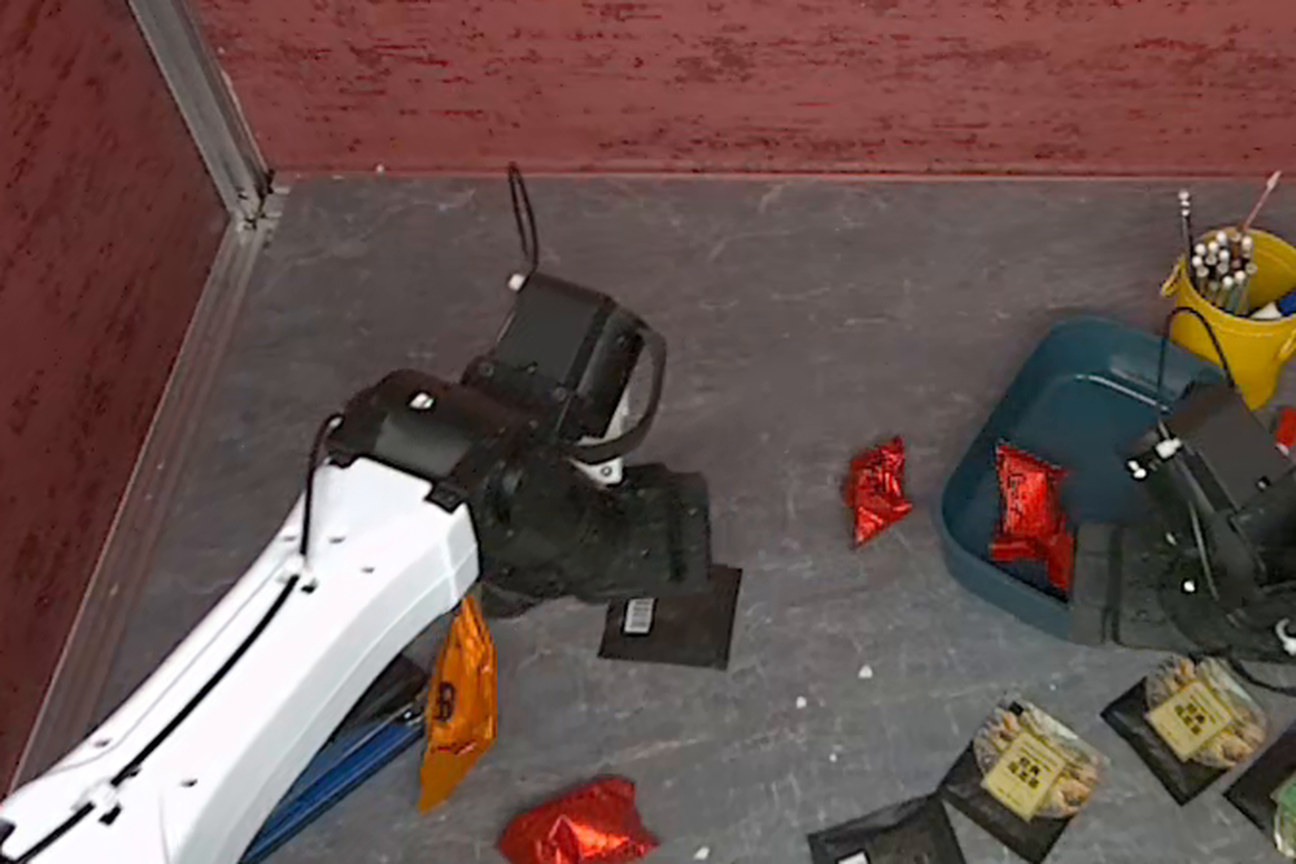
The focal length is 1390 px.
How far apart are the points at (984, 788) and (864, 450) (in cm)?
27.1
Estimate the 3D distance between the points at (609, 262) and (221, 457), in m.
0.34
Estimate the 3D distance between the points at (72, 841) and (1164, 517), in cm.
45.5
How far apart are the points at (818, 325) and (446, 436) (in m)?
0.61
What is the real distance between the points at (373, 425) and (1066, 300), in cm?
70.5
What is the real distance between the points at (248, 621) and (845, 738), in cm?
50.6
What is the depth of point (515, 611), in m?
0.73
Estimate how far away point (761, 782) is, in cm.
89.7
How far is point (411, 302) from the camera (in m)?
1.15
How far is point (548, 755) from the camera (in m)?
0.91
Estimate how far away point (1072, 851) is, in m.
0.87
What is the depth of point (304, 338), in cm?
113.0
